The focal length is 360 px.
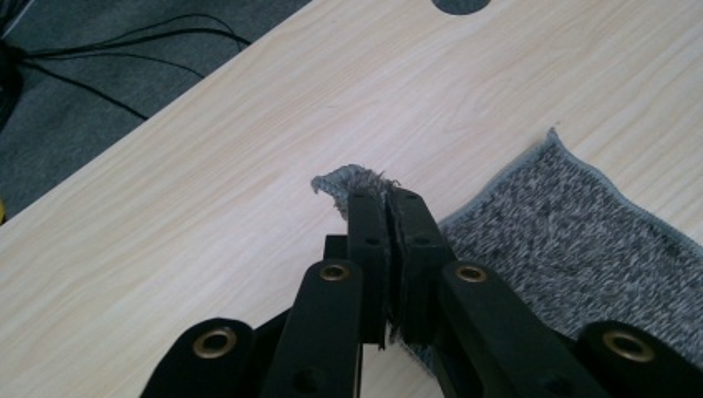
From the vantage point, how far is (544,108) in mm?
248

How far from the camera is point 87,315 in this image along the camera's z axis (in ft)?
0.82

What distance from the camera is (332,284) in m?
0.07

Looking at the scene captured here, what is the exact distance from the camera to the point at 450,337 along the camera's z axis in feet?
0.24

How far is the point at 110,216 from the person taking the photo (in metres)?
0.27

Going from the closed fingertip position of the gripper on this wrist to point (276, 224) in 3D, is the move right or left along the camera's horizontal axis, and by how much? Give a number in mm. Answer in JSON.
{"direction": "left", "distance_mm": 62}

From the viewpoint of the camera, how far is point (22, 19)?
4.484 ft

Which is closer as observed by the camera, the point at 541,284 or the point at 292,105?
the point at 541,284

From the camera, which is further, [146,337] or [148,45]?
[148,45]

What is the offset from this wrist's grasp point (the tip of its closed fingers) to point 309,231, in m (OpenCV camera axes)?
(-0.038, 0.014, 0.131)

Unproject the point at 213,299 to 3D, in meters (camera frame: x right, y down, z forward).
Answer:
(-0.092, 0.067, 0.239)

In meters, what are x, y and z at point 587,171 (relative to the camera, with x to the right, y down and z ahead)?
(0.151, -0.018, 0.228)

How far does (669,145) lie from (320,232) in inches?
9.05

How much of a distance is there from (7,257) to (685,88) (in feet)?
1.64

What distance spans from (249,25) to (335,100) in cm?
109.9

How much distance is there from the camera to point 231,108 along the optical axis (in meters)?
0.29

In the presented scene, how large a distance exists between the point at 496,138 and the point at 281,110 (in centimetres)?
16.0

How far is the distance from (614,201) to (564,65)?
10.4 cm

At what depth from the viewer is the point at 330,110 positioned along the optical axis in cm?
27.3

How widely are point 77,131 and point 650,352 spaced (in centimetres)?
147.1

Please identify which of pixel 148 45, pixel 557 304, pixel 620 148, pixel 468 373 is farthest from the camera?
pixel 148 45

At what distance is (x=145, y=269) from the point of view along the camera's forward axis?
0.25 metres

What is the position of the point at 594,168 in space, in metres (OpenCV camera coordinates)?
(0.155, -0.020, 0.228)

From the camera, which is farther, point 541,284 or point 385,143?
point 385,143

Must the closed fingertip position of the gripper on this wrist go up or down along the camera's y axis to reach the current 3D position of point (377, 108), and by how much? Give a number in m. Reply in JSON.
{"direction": "up", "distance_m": 0.075}

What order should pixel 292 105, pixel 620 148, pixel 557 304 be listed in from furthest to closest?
1. pixel 292 105
2. pixel 620 148
3. pixel 557 304

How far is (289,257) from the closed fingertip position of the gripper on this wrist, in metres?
0.14
